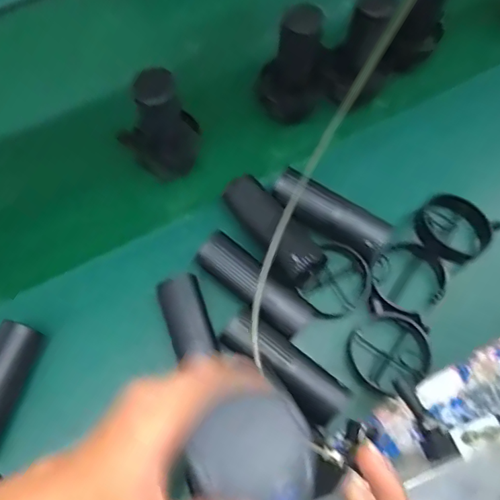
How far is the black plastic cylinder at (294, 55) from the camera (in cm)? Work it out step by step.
Edge pixels: (319, 7), (274, 119)
Physical span: about 17.0 cm
Span in pixels = sqrt((319 - 274)^2 + (119 - 7)^2) = 121 px
Focal length: about 470 px
Distance from the camera = focal length * physical span / span in pixels = 470 * 17.0 / 121 = 66.0 cm
